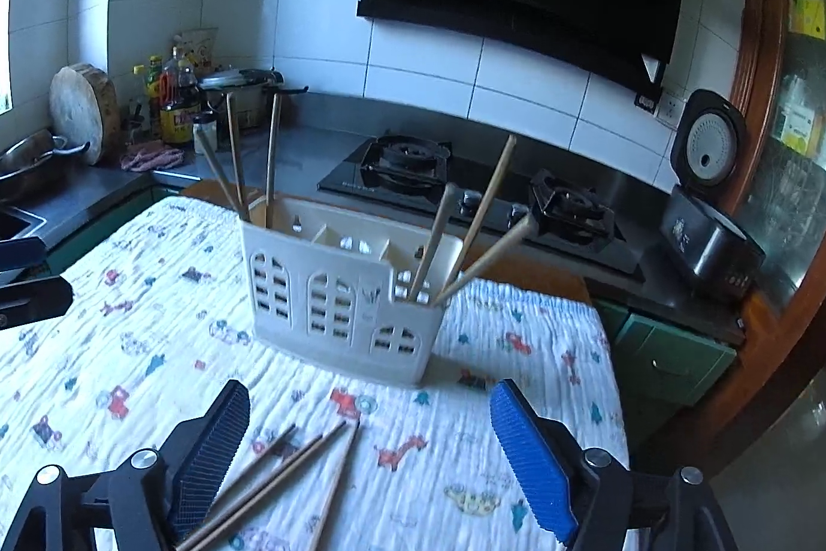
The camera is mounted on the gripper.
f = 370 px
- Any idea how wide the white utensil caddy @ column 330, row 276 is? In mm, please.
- 185 mm
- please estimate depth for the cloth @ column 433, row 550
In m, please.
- 0.234 m
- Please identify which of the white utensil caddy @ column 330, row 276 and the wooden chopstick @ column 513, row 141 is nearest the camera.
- the wooden chopstick
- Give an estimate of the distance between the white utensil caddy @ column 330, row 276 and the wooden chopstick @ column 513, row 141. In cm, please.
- 18.1 cm
